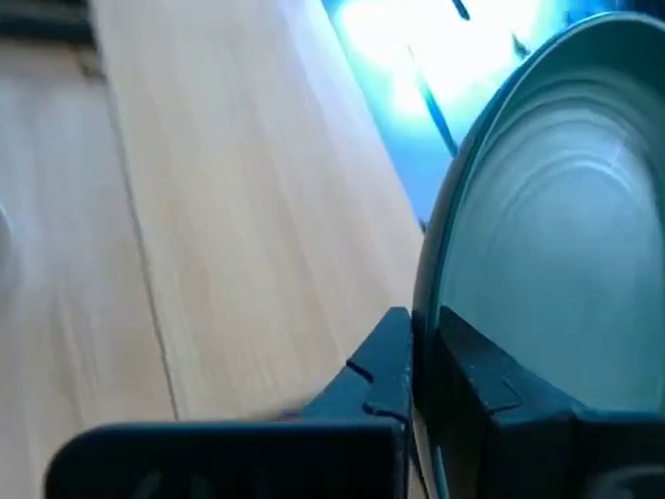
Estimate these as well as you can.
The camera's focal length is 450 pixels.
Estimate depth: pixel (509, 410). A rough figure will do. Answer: 6 centimeters.
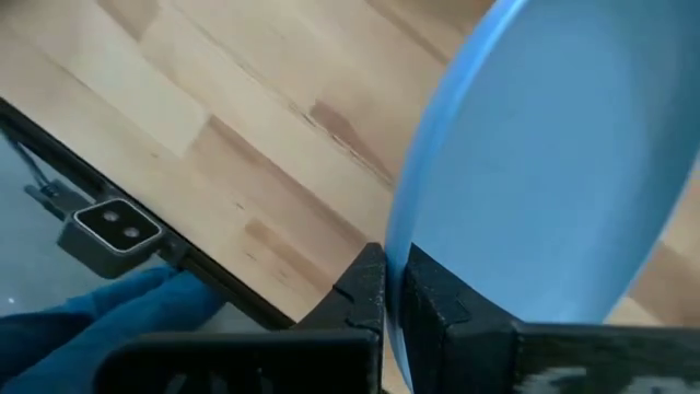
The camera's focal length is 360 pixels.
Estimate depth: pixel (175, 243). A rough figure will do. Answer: 28 centimeters.
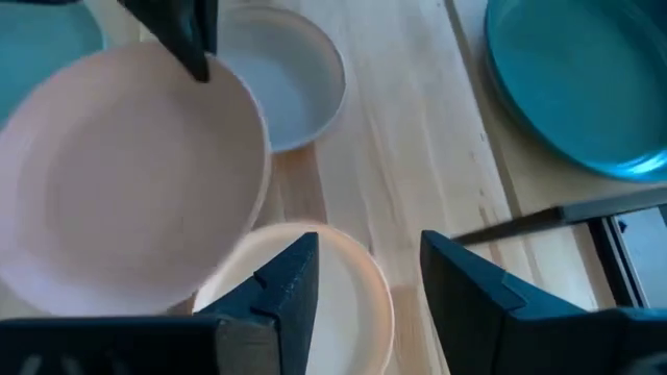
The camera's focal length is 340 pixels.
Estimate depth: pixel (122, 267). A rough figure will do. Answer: 22 centimeters.
